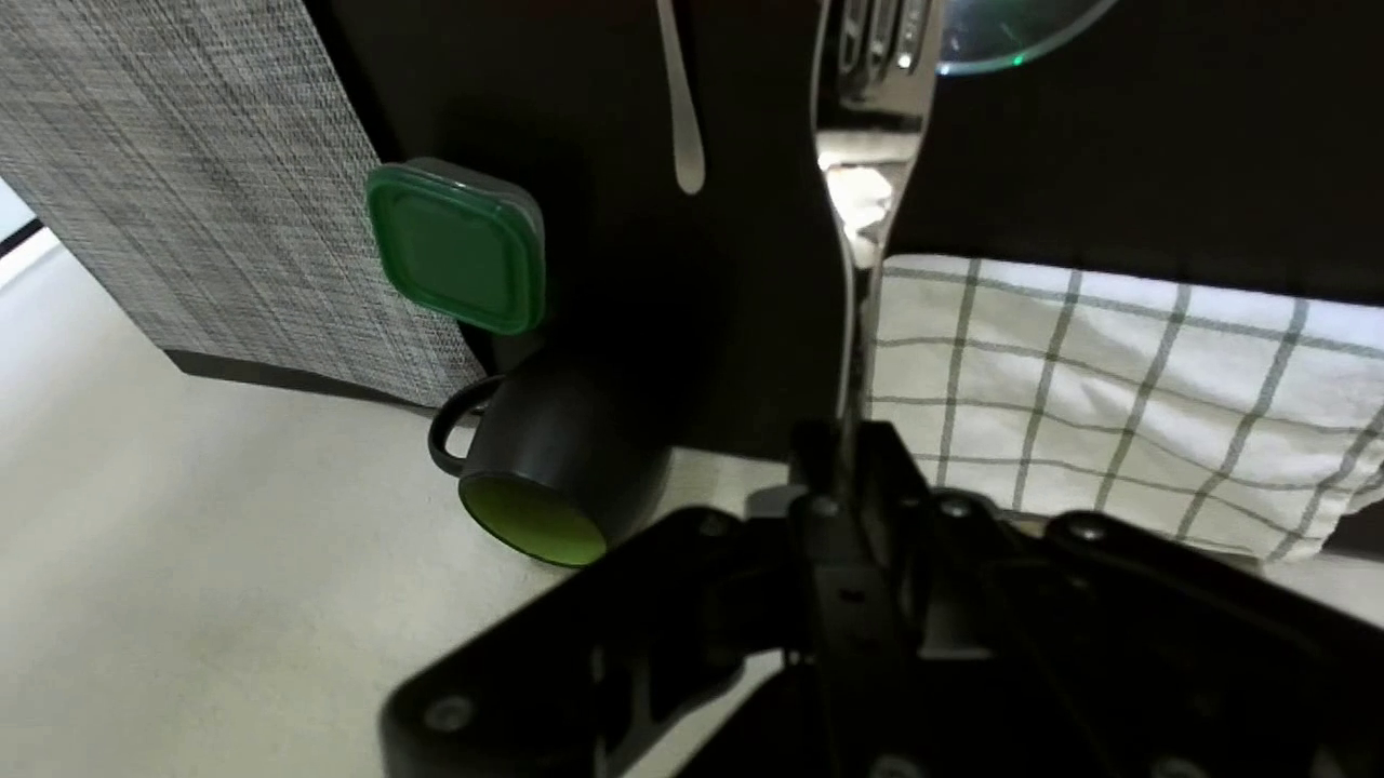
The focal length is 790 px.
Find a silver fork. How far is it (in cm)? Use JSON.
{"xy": [877, 34], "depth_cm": 14.3}
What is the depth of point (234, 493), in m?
0.57
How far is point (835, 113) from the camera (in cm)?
14.9
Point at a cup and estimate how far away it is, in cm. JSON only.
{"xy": [559, 471], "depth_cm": 38.8}
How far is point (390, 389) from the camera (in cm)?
56.3
